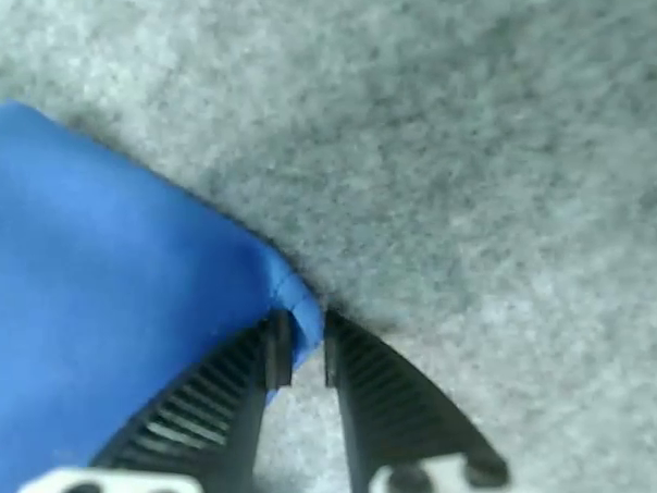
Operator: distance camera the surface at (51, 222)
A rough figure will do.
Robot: 13 centimetres
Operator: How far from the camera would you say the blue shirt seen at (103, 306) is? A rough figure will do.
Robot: 13 centimetres
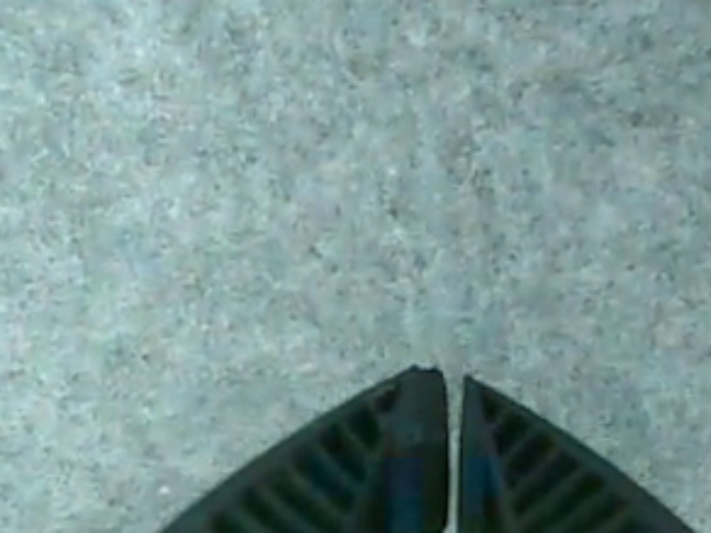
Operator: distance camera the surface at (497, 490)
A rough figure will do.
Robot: 11 centimetres
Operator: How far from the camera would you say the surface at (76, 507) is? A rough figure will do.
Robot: 27 centimetres
